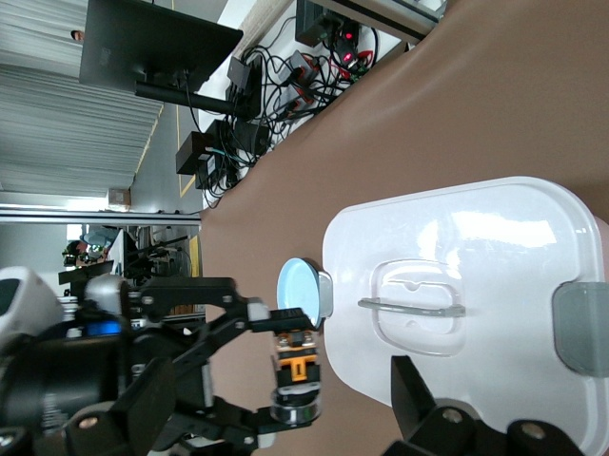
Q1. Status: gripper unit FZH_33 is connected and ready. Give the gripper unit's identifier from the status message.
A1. The gripper unit's identifier is FZH_33.

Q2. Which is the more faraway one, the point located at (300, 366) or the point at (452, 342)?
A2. The point at (452, 342)

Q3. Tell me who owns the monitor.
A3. The photo doesn't show who owns the monitor.

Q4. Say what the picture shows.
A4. A robot's work area with a tan covered surface, a white plastic lid or container, a light blue round item, black robotic parts, and a monitor and tangled cables in the background.

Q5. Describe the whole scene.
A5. A tan surface fills much of the view, with a glossy white plastic lid or container on the right and a small light blue round item beside it. Black robotic parts reach in from the bottom and lower left. Behind them are a dark monitor, a tangle of black cables and boxes with red lights, and grey curtains.

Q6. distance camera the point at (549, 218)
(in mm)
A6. 279 mm

